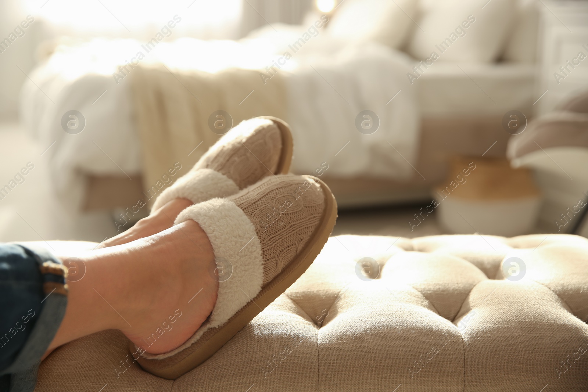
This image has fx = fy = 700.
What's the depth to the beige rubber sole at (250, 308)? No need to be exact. 694mm.
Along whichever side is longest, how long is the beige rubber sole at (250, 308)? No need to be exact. 234mm.
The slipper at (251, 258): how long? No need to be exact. 251mm.
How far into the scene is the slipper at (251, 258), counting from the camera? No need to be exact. 696mm.
